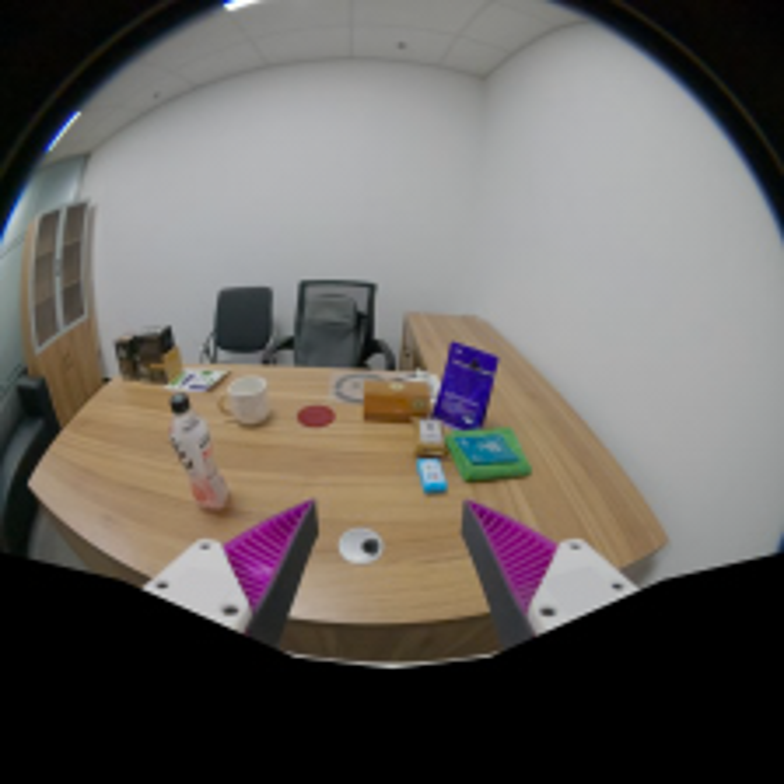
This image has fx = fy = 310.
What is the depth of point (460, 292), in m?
1.922
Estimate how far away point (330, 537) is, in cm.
43.0
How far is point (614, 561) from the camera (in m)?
0.368
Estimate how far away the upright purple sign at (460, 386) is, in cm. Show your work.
Real size ≈ 10.6 cm
Edge pixels: (444, 382), (488, 394)
Size in the image = √((488 − 444)² + (394 − 382)²) = 46 px
Distance = focal length × real size ÷ size in the image = 310 × 10.6 ÷ 46 = 71.4 cm
